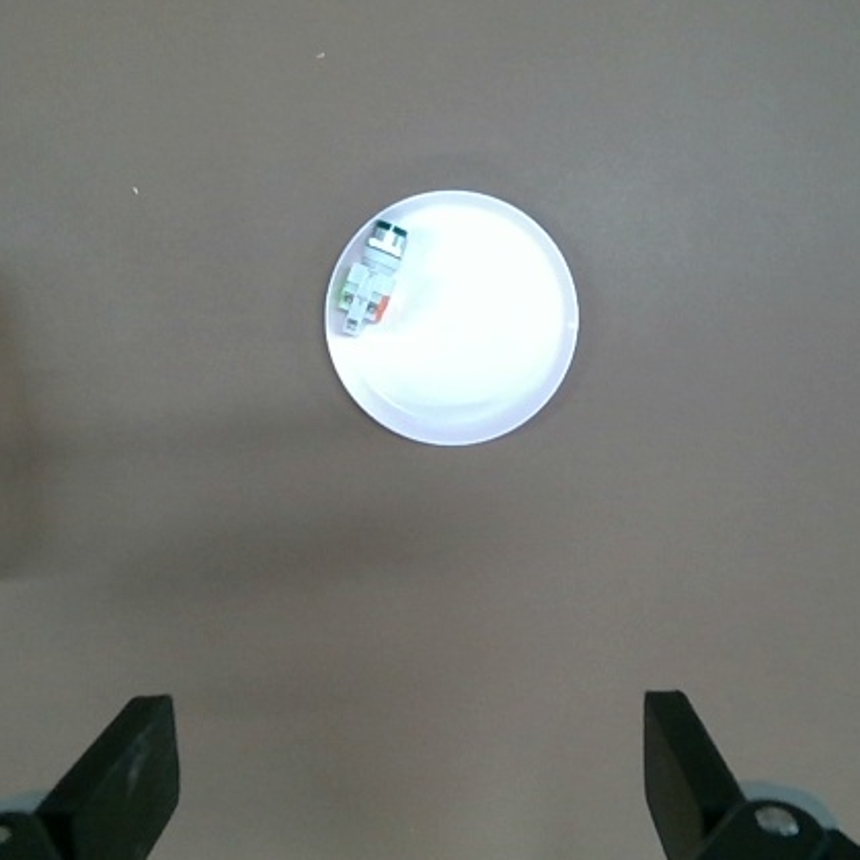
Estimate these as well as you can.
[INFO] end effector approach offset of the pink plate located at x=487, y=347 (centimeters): 44.1
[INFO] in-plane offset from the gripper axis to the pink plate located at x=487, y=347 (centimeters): right by 3.4; up by 6.3
